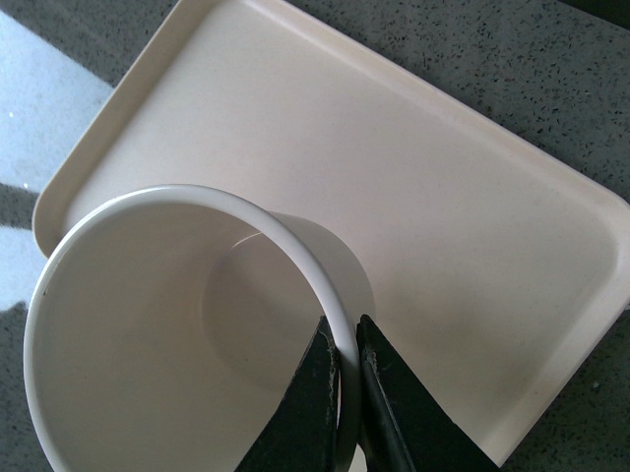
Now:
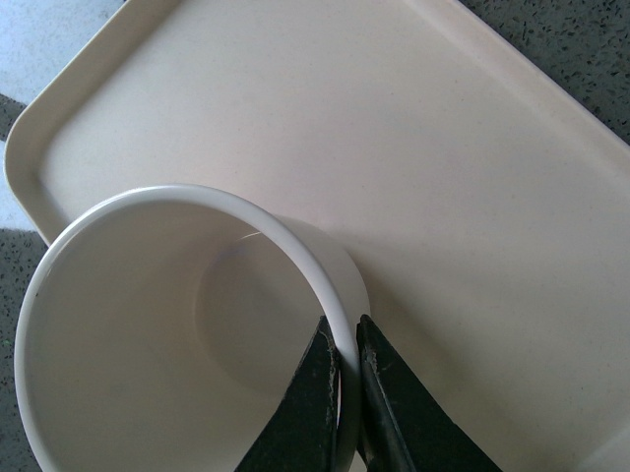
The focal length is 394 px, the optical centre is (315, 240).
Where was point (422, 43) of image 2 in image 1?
[350, 82]
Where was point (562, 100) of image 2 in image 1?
[460, 107]
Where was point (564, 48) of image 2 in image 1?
[456, 68]
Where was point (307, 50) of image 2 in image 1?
[263, 103]
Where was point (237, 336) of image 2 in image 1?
[245, 337]
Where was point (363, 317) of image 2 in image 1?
on the gripper
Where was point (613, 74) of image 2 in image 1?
[495, 81]
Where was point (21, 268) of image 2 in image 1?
hidden
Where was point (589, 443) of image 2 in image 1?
[533, 366]
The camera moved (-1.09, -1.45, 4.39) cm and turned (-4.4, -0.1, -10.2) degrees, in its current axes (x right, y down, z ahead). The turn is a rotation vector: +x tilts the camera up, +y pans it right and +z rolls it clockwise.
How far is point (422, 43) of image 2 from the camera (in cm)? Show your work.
In image 1: (350, 82)
Lens distortion: small
With the camera's turn undone = (350, 82) rotated by (4.4, 0.1, 10.2) degrees = (383, 55)
Disparity in x = 383 - 422 = -39 px
Pixels from centre = 383 - 315 = 68 px
Depth = (focal length * move right - pixels from centre * move ahead) / disparity = (394 * (-1.09) - 68 * 4.39) / (-39) = (-429.46 - 298.52) / (-39) = -727.98 / (-39) = 18.7 cm
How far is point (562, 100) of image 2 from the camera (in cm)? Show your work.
In image 1: (460, 107)
Lens distortion: small
With the camera's turn undone = (460, 107) rotated by (4.4, 0.1, 10.2) degrees = (489, 101)
Disparity in x = 489 - 562 = -73 px
Pixels from centre = 489 - 315 = 174 px
Depth = (focal length * move right - pixels from centre * move ahead) / disparity = (394 * (-1.09) - 174 * 4.39) / (-73) = (-429.46 - 763.86) / (-73) = -1193.32 / (-73) = 16.3 cm
